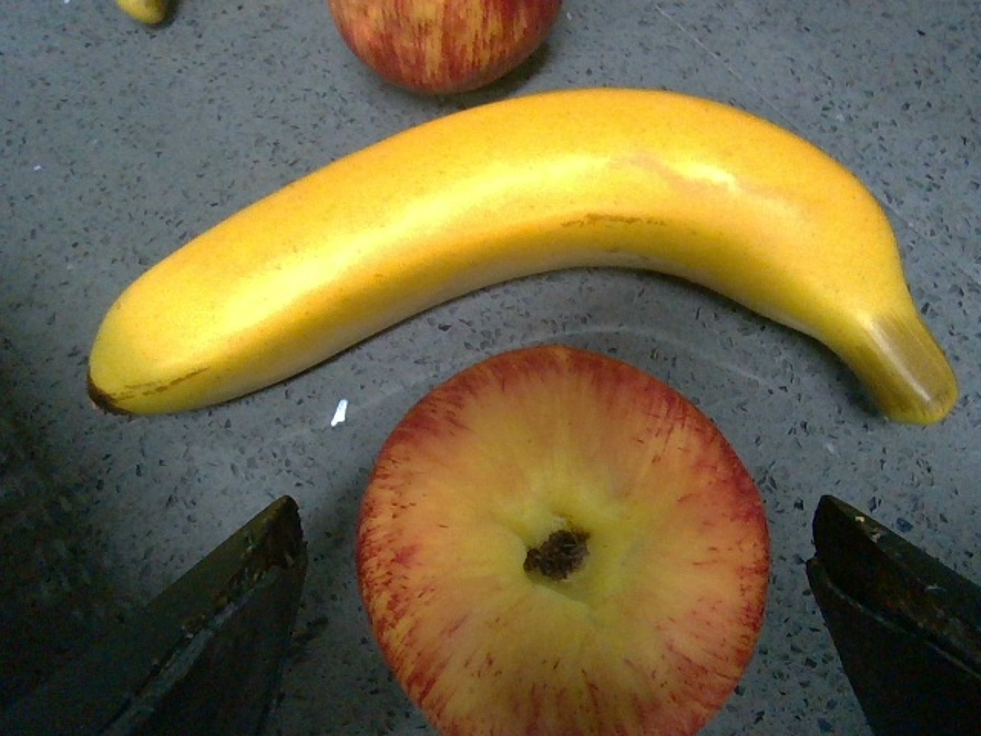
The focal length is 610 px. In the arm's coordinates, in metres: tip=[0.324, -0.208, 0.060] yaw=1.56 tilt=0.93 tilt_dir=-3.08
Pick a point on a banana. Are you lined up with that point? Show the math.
Banana: at (679, 184)
Going straight down, the gripper lands at: (543, 506)
Error right in the image ~ 0.030 m
Error up in the image ~ 0.066 m
Image right, in the arm's axes = (cos(yaw), sin(yaw)) = (cos(1.56), sin(1.56)) = (0.011, 1.000)
Image up, in the arm's axes = (-sin(yaw), cos(yaw)) = (-1.000, 0.011)
Move = error right * image right + error up * image up = 0.030 * (0.011, 1.000) + 0.066 * (-1.000, 0.011) = (-0.066, 0.031) m
Target = tip + move = (0.324, -0.208) + (-0.066, 0.031) = (0.258, -0.177) m
Distance to move = sqrt((-0.066)**2 + 0.031**2) = 0.073 m
Lined up (within 0.02 m)? 0.073 >= 0.02, so no
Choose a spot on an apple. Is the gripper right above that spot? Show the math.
Apple: at (563, 537)
Going straight down, the gripper lands at: (543, 506)
Error right in the image ~ 0.003 m
Error up in the image ~ -0.008 m
Image right, in the arm's axes = (cos(yaw), sin(yaw)) = (cos(1.56), sin(1.56)) = (0.011, 1.000)
Image up, in the arm's axes = (-sin(yaw), cos(yaw)) = (-1.000, 0.011)
Move = error right * image right + error up * image up = 0.003 * (0.011, 1.000) + (-0.008) * (-1.000, 0.011) = (0.008, 0.003) m
Target = tip + move = (0.324, -0.208) + (0.008, 0.003) = (0.332, -0.205) m
Distance to move = sqrt(0.008**2 + 0.003**2) = 0.009 m
Lined up (within 0.02 m)? 0.009 < 0.02, so yes
